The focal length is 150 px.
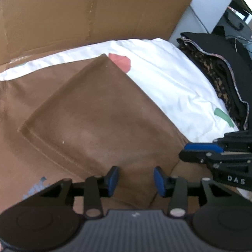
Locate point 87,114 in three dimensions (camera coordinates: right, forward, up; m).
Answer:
(-0.048, 0.175, 0.014)

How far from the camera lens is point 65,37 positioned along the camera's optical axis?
27.0 centimetres

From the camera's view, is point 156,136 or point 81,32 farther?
point 81,32

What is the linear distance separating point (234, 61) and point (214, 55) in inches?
2.48

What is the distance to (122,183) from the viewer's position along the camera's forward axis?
0.15 meters

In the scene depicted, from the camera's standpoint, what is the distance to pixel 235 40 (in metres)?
0.45

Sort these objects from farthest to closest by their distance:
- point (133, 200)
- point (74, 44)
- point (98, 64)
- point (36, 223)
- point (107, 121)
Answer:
point (74, 44), point (98, 64), point (107, 121), point (133, 200), point (36, 223)

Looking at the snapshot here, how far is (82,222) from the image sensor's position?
5.0cm

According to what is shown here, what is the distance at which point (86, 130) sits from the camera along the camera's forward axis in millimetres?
163

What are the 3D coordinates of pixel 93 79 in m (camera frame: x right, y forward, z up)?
(-0.051, 0.208, 0.070)

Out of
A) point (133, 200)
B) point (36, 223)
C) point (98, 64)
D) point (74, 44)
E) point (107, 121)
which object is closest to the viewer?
point (36, 223)

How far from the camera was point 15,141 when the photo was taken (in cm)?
13.4

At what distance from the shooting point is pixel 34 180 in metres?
0.12

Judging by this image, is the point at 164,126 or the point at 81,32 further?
the point at 81,32

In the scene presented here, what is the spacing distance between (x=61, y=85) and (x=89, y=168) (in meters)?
0.13

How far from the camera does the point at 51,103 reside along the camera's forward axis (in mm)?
172

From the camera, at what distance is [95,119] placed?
174 millimetres

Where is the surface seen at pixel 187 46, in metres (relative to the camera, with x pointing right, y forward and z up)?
(0.146, 0.291, 0.197)

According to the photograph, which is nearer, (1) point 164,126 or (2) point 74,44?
(1) point 164,126

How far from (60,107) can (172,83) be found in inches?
7.84

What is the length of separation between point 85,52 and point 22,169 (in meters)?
0.24

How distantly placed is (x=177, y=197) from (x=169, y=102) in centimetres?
19.8

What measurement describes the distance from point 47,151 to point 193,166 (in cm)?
18.1
